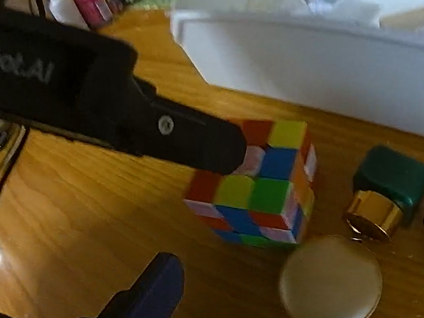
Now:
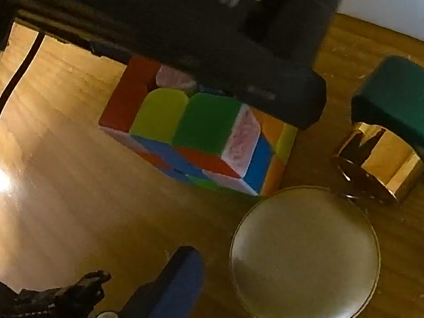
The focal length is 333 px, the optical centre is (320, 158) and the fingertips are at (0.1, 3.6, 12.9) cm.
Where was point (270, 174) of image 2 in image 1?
[302, 229]
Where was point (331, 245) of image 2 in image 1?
[346, 272]
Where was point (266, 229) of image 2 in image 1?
[300, 266]
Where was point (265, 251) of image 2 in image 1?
[300, 281]
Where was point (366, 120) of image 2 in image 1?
[363, 188]
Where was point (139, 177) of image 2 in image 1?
[190, 238]
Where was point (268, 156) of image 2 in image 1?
[300, 217]
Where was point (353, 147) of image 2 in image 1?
[357, 207]
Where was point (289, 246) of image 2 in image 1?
[319, 275]
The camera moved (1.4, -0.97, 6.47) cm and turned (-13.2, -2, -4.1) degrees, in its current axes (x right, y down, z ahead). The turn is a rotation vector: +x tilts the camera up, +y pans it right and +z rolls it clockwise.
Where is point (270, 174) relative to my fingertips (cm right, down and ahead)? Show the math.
Match in image 1: (302, 229)
Lens distortion: small
With the camera's turn undone = (302, 229) rotated by (13.2, 2, 4.1) degrees = (312, 150)
Parallax in x = 312 - 270 = 42 px
Pixels from centre = 312 - 320 = -8 px
Depth = (focal length * move right - pixels from centre * move ahead) / parallax = (333 * 1.4 - (-8) * 6.47) / 42 = (466.2 - (-51.76)) / 42 = 517.96 / 42 = 12.3 cm
Right of the camera = (x - centre x) * depth / focal length = (270 - 320) * 12.3 / 333 = -1.8 cm
Down from the camera = (y - centre y) * depth / focal length = (174 - 158) * 12.3 / 333 = 0.6 cm
Offset = (right, down, depth) - fingertips = (-1.8, 0.6, 12.3) - (0.1, 3.6, 12.9) = (-1.9, -3.0, -0.6) cm
Would closing now pinch that exact spot? no
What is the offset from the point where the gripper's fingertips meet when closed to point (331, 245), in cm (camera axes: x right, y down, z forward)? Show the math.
Match in image 1: (346, 272)
Lens distortion: small
With the camera's turn undone = (346, 272) rotated by (13.2, 2, 4.1) degrees = (351, 193)
Parallax in y = 193 - 245 = -52 px
Pixels from centre = 193 - 158 = 35 px
Depth = (focal length * move down - pixels from centre * move ahead) / parallax = (333 * (-0.97) - 35 * 6.47) / (-52) = (-323.01 - 226.45) / (-52) = -549.46 / (-52) = 10.6 cm
Right of the camera = (x - centre x) * depth / focal length = (331 - 320) * 10.6 / 333 = 0.4 cm
Down from the camera = (y - centre y) * depth / focal length = (245 - 158) * 10.6 / 333 = 2.8 cm
Offset = (right, down, depth) - fingertips = (0.4, 2.8, 10.6) - (0.1, 3.6, 12.9) = (0.3, -0.8, -2.3) cm
Would closing now pinch that exact spot? maybe
